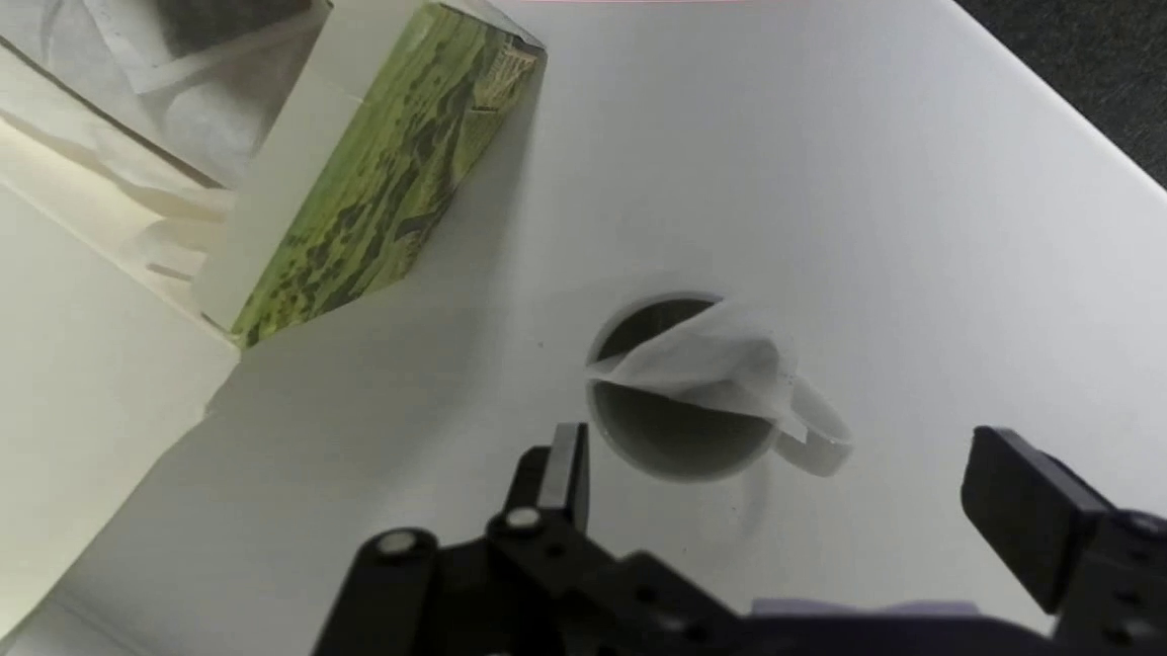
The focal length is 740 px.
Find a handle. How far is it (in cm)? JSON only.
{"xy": [821, 454], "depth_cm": 36.9}
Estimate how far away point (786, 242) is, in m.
0.34
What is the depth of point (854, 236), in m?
0.33
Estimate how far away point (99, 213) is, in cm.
25.2
